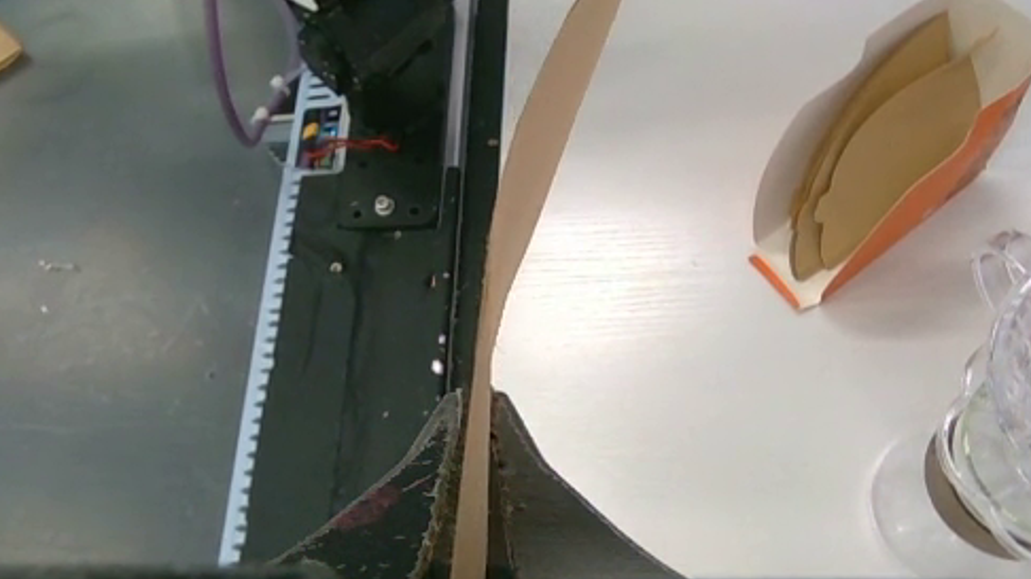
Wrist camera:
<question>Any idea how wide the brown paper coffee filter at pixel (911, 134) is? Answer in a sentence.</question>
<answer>It measures about 1.6 in.</answer>
